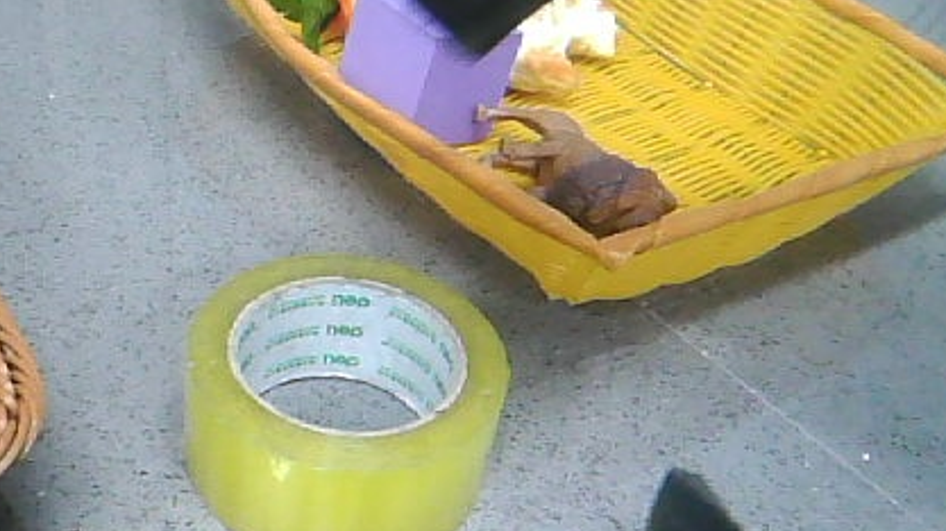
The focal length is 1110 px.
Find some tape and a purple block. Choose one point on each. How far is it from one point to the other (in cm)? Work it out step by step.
Tape: at (314, 493), depth ≈ 34.6 cm
Purple block: at (404, 57), depth ≈ 52.6 cm
Offset across the image ≈ 18.7 cm
Depth offset = 52.6 - 34.6 = 18.0 cm
Straight-line distance = sqrt(offset across the image^2 + depth offset^2) = sqrt(18.7^2 + 18.0^2) = 26.0 cm
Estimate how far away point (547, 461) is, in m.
0.414
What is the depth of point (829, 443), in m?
0.434
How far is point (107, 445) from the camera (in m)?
0.401
